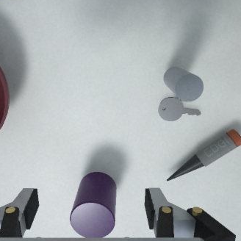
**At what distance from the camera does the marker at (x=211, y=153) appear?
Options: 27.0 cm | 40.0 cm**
27.0 cm

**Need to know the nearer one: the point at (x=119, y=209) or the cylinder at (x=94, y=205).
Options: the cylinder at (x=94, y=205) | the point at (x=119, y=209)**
the cylinder at (x=94, y=205)

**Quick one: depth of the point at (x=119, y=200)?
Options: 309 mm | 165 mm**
309 mm

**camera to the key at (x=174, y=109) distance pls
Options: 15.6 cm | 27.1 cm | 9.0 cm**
27.1 cm

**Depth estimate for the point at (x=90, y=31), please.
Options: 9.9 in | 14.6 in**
9.9 in

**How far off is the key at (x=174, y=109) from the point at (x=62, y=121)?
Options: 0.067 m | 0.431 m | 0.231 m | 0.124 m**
0.124 m

